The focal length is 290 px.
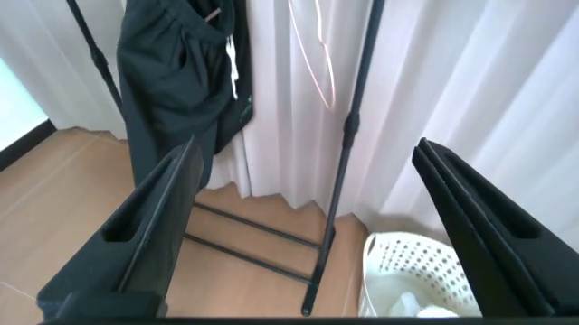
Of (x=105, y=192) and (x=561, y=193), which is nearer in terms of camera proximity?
(x=561, y=193)

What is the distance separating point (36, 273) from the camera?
1187mm

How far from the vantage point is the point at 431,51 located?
28.04 inches

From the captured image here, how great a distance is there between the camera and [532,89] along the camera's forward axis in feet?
2.223

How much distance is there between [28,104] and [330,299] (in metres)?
1.865

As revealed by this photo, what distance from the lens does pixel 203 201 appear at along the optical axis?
147.4 cm

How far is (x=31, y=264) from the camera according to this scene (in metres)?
1.221

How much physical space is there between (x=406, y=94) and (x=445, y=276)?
70.4cm

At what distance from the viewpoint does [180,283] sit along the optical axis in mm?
1202

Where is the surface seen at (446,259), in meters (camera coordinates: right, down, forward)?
(0.565, 0.342, 1.021)

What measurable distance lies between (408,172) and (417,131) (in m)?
0.190

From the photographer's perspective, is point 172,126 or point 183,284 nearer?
point 172,126

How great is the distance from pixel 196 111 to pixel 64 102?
1378 millimetres

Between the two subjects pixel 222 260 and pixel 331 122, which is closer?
pixel 331 122

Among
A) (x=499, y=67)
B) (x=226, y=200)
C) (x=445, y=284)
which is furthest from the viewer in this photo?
(x=226, y=200)

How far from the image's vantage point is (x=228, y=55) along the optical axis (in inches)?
26.24

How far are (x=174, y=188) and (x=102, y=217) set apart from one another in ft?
5.027

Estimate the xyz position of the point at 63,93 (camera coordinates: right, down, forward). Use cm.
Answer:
(-120.5, -37.9, 154.1)

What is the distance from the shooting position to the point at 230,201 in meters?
1.480

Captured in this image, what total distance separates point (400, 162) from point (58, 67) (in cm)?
161.9

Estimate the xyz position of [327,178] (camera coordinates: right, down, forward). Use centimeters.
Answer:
(17.1, 6.3, 123.0)

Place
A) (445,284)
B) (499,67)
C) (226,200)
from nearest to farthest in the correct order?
(499,67), (445,284), (226,200)

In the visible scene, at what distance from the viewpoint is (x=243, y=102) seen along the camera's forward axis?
0.831m
